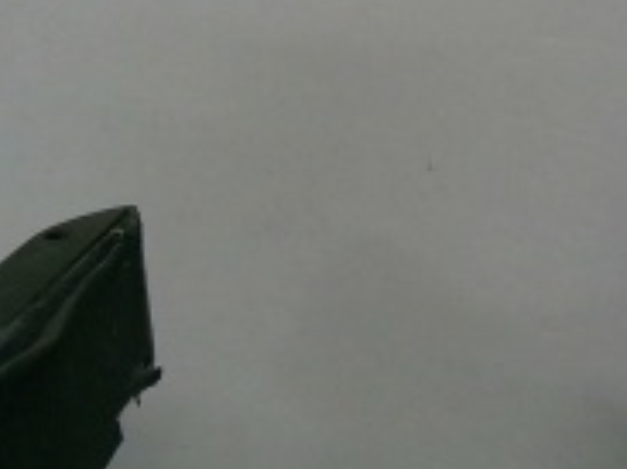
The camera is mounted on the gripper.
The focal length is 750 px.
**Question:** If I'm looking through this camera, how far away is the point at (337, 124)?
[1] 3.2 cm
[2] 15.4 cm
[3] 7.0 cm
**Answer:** 2

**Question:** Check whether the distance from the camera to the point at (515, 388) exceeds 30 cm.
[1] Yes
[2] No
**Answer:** 2

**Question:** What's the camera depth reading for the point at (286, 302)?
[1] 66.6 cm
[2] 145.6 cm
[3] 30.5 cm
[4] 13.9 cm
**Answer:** 4

